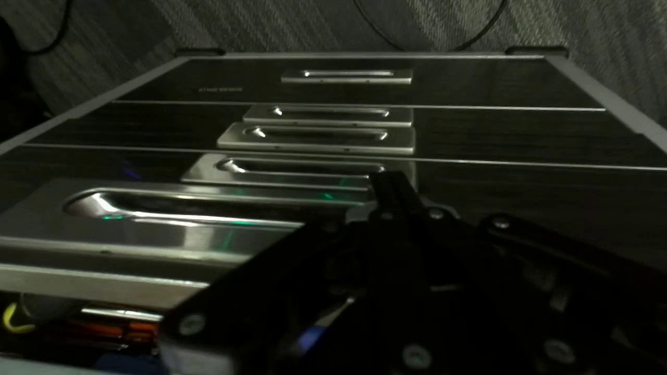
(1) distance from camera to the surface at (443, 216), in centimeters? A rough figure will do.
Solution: 13 centimeters
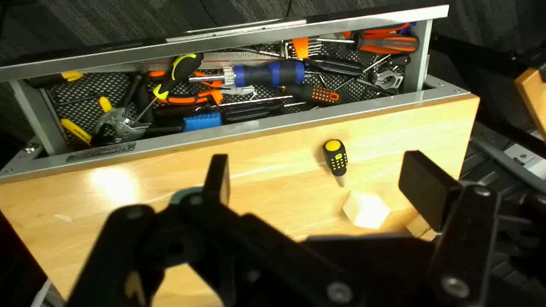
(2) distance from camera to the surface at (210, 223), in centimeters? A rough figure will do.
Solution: 10 centimeters
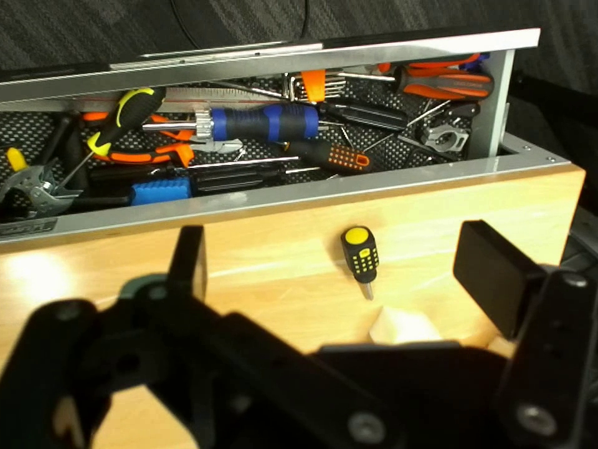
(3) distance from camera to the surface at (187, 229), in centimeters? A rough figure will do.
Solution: 15 centimeters
